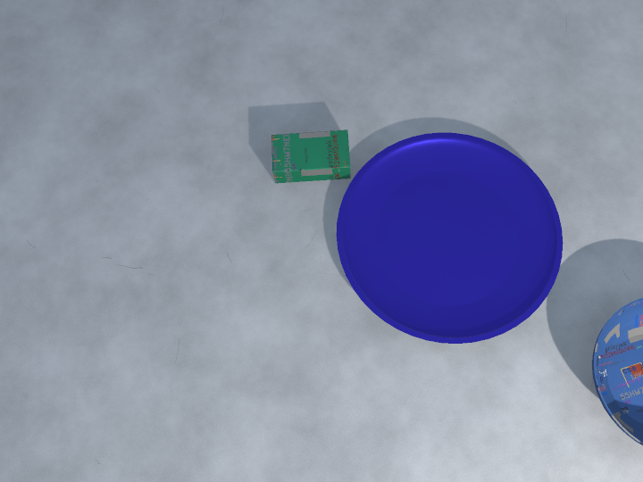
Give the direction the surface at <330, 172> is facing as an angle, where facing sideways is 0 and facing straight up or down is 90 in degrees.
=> approx. 1°
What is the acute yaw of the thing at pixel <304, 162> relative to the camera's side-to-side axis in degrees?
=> approx. 3°
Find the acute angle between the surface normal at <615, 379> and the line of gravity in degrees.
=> approx. 0°
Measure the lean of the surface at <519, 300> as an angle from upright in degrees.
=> approx. 71°
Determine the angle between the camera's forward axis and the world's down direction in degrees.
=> approx. 19°
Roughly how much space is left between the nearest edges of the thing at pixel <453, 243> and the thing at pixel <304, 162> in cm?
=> approx. 0.5 centimetres
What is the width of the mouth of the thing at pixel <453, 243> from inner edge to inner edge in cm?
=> approx. 18.9 centimetres
